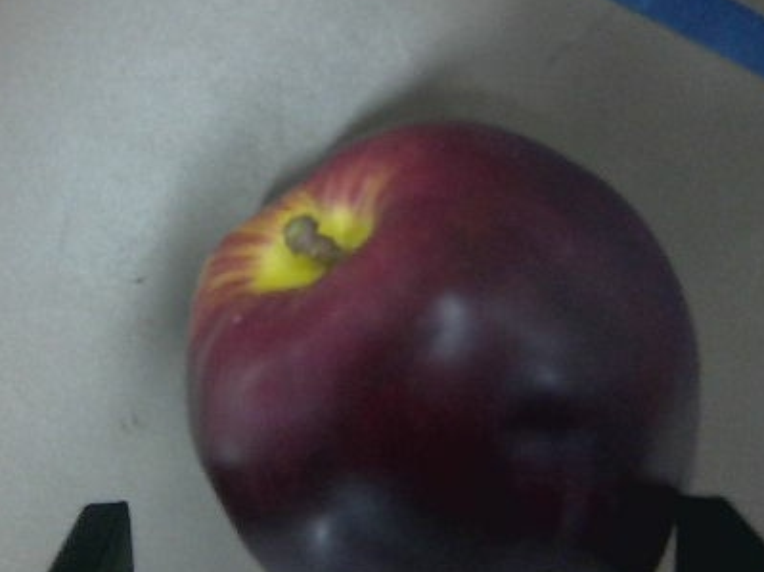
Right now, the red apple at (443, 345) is 2 inches from the gripper tips.
